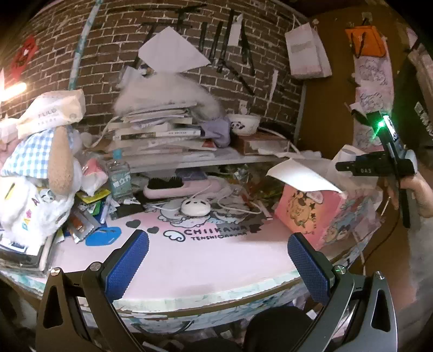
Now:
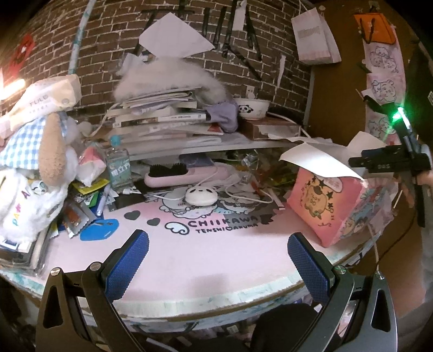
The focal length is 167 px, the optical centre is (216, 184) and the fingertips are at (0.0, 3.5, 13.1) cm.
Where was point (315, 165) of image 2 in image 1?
[298, 180]
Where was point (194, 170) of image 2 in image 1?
[189, 183]
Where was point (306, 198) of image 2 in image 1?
[291, 209]
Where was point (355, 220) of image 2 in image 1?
[338, 228]
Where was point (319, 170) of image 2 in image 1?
[300, 185]
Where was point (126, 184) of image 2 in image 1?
[127, 195]
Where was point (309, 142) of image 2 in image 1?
[294, 158]
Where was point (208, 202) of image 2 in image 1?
[202, 213]
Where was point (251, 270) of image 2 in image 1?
[240, 272]
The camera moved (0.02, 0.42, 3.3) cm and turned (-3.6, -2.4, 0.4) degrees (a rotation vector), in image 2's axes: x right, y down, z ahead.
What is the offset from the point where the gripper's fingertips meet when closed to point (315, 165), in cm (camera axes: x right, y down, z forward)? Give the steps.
In image 1: (298, 180)
Lens distortion: too large to triangulate
Depth ~ 19.5 cm
Right of the camera ~ 13.4 cm
Down from the camera ~ -2.6 cm
Offset = (right, down, depth) - fingertips = (13.4, -2.6, 19.5) - (0.0, 3.5, 13.1) = (13.4, -6.1, 6.4) cm
Would closing now pinch that exact spot? no
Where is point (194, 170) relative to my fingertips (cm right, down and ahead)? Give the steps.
In image 1: (189, 183)
Lens distortion: small
Corrected for the turn = (189, 183) rotated by (3.6, 2.4, -0.4) degrees = (196, 173)
Disparity in y = 173 - 170 = 3 px, too small to triangulate
Depth ~ 37.0 cm
Right of the camera = (x - centre x) * depth / focal length = (194 - 216) * 37.0 / 167 = -4.9 cm
Down from the camera = (y - centre y) * depth / focal length = (170 - 184) * 37.0 / 167 = -3.1 cm
Offset = (right, down, depth) - fingertips = (-4.9, -3.1, 37.0) - (0.0, 3.5, 13.1) = (-4.9, -6.6, 23.9) cm
Would closing now pinch that exact spot? no
